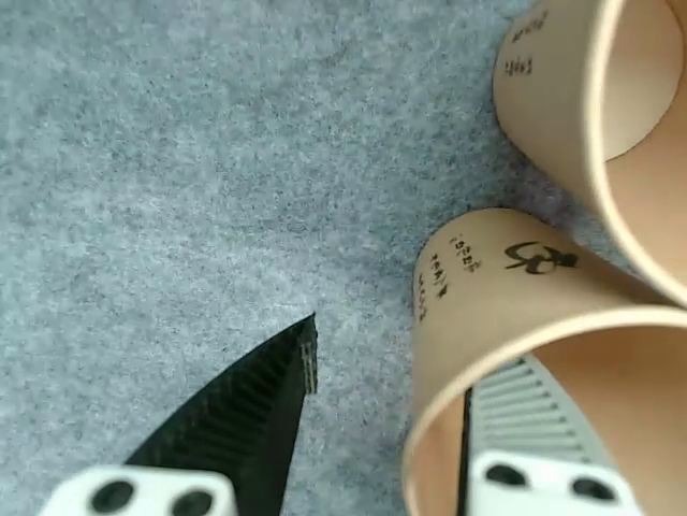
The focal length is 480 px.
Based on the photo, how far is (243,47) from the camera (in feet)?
0.47

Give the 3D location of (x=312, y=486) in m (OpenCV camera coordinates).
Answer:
(-0.012, 0.100, 0.209)

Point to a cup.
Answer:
(483,270)

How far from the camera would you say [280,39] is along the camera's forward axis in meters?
0.14

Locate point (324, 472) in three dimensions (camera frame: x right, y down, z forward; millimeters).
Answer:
(-6, 92, 206)

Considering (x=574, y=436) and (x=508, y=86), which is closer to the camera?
(x=574, y=436)

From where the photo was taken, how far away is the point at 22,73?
150mm

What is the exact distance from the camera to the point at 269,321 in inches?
7.09

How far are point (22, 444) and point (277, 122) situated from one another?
176 millimetres

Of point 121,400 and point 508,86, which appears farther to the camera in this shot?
point 121,400

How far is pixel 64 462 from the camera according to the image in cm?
20.8

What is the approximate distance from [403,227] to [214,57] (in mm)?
79

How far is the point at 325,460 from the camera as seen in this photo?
8.02 inches

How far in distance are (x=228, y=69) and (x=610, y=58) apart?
0.11 m

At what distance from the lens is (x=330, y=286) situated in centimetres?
17.4

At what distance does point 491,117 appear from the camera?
0.15 meters

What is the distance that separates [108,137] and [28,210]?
0.134 ft

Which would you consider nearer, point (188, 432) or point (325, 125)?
point (188, 432)
